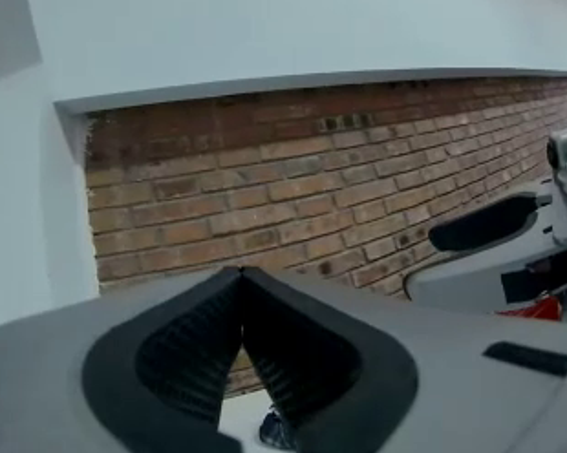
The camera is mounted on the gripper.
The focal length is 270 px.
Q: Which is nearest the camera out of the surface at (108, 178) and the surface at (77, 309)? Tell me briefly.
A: The surface at (77, 309), by the look of it.
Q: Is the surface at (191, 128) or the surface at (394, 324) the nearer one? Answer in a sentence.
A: The surface at (394, 324) is closer to the camera.
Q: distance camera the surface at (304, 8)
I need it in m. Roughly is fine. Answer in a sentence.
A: I'd say 0.63 m.
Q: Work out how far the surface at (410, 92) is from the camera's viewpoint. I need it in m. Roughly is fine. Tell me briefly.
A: Looks like 0.95 m.
